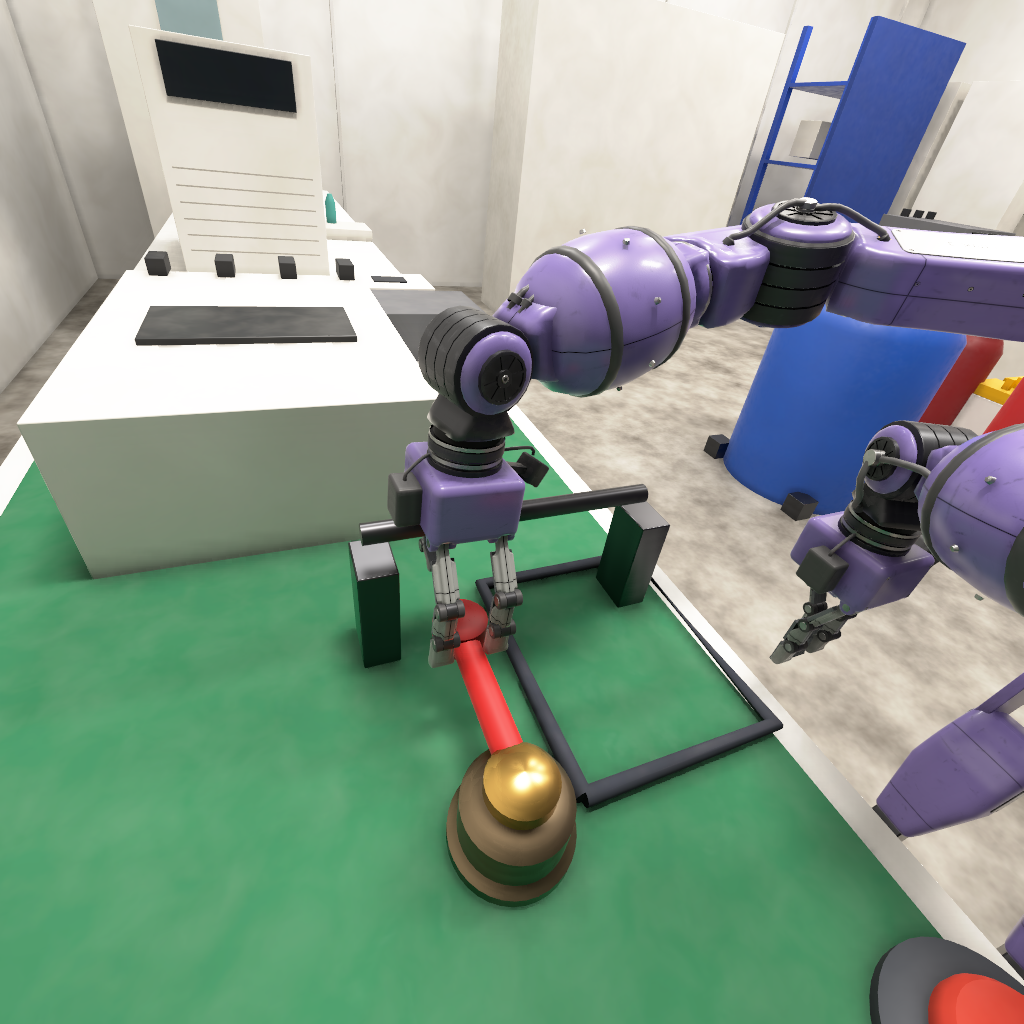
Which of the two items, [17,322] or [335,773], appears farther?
[17,322]

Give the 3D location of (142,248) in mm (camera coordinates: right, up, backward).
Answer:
(-3131, 2233, -4394)

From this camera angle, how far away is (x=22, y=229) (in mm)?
3169

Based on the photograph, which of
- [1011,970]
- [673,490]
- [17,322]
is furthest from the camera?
[17,322]

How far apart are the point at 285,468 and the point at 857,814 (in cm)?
71.0

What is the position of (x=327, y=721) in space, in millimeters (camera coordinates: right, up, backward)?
(-180, -204, -505)

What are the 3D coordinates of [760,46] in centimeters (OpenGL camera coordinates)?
(197.2, 369.5, -411.6)

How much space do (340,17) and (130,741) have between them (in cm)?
548.5

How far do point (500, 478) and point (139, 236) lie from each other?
18.046 ft

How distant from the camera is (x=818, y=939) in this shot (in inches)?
15.92

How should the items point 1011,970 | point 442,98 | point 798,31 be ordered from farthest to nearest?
point 798,31 > point 442,98 > point 1011,970

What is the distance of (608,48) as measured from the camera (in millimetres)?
3743

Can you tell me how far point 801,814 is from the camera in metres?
0.482

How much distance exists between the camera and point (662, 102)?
4.086m

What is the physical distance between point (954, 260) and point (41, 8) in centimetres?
562.7

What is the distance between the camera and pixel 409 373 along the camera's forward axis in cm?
70.2

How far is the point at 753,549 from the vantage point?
7.526 feet

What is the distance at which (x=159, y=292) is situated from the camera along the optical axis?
34.01 inches

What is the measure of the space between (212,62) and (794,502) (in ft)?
8.943

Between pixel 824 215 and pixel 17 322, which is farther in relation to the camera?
pixel 17 322

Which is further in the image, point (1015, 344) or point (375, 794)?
point (1015, 344)

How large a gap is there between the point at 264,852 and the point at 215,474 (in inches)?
15.45

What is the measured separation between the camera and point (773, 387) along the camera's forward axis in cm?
249.7
